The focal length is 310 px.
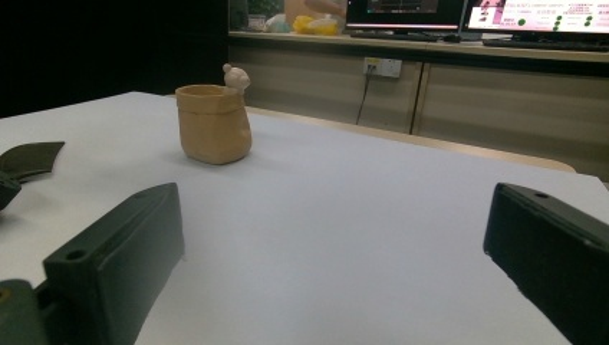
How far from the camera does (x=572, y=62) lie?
1.133 metres

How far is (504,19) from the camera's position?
54.73 inches

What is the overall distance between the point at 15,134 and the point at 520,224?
1.898ft

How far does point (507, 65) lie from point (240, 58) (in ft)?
4.231

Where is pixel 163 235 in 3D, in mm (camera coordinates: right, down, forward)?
(-34, 15, 75)

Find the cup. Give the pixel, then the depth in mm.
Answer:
(216, 128), 340 mm

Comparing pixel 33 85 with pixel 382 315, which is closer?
pixel 382 315

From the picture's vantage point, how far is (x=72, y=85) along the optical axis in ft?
3.018

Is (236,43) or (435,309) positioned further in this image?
(236,43)

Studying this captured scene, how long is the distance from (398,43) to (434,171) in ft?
3.734

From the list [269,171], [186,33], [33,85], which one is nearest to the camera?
[269,171]

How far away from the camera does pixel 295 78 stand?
1.640m

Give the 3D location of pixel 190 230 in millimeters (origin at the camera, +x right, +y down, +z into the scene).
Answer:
(-91, 47, 248)

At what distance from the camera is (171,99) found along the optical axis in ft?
2.012

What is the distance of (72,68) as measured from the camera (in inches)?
35.82

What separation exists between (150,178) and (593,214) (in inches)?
16.62

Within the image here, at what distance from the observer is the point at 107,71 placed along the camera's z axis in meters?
0.996

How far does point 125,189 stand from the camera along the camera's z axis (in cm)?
30.4
